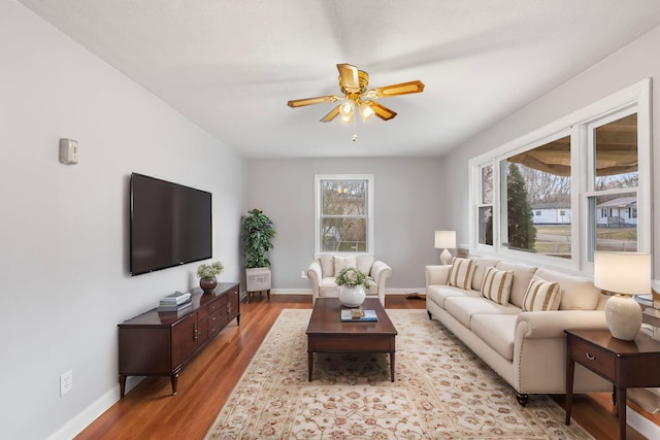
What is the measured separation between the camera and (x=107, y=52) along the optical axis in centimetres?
242

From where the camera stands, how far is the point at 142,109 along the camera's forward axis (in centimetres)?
307

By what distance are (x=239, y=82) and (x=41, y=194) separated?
66.9 inches

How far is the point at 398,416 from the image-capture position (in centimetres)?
237

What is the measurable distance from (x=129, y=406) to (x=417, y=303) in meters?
4.34

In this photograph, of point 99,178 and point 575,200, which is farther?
point 575,200

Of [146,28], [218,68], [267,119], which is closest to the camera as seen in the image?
[146,28]

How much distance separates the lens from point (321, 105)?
356 centimetres

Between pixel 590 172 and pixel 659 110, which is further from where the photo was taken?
pixel 590 172

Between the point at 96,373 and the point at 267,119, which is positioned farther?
the point at 267,119

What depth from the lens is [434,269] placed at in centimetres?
475

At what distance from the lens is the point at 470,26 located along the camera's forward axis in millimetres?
2127

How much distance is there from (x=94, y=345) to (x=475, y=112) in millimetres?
4221

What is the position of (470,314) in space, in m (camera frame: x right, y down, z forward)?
(1.37, 0.92, 3.26)

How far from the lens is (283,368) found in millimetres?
3150

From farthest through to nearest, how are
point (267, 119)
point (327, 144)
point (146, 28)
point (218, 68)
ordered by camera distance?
point (327, 144) → point (267, 119) → point (218, 68) → point (146, 28)

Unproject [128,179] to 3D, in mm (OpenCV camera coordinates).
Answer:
(-1696, -338, 2826)

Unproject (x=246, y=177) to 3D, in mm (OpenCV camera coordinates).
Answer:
(-1578, -804, 6383)

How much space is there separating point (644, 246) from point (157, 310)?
3.89 meters

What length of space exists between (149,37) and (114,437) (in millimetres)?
2624

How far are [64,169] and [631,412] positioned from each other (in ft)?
13.5

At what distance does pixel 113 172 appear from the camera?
8.68 ft

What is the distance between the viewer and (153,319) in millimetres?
2734
